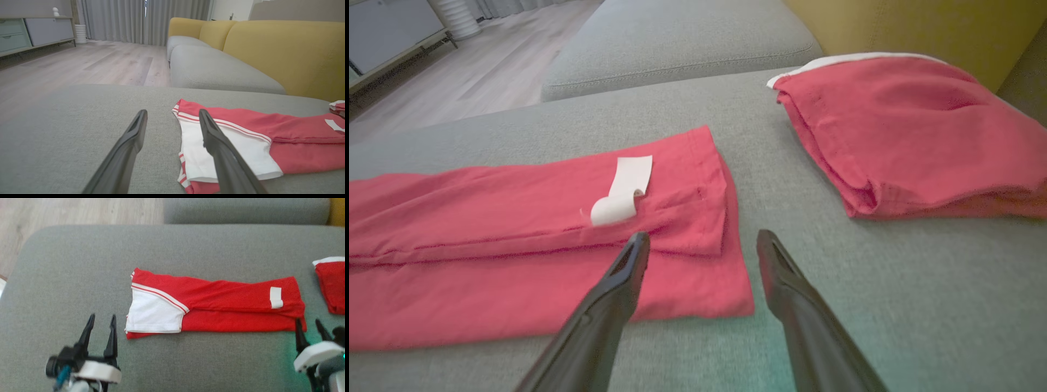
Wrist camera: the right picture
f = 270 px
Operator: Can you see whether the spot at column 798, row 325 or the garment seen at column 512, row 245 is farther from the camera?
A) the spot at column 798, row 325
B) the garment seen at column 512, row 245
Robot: B
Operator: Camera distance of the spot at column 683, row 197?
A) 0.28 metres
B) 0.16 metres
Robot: B
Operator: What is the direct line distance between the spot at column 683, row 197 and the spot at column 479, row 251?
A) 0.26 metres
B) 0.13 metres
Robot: B
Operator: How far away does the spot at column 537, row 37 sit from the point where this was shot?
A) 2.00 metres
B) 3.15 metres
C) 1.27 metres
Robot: A
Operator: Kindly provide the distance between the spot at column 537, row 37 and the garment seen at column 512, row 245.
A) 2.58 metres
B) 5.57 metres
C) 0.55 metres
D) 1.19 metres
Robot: A
